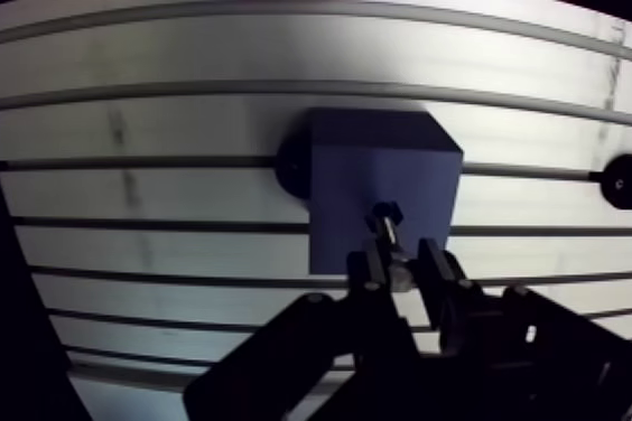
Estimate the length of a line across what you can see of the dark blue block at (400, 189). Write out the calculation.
True size: about 7.3 cm
Opposite edges: (312, 191), (457, 188)
Size in pixels = sqrt((457 - 312)^2 + (191 - 188)^2) = 145 px
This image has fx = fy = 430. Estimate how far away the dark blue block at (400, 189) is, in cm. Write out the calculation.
Distance = focal length * true size / size in pixels = 430 * 7.3 / 145 = 21.6 cm
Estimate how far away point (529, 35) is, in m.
0.240
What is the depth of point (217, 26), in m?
0.232
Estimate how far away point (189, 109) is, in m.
0.257
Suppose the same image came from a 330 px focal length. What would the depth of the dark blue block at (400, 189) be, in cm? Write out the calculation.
Distance = focal length * true size / size in pixels = 330 * 7.3 / 145 = 16.6 cm
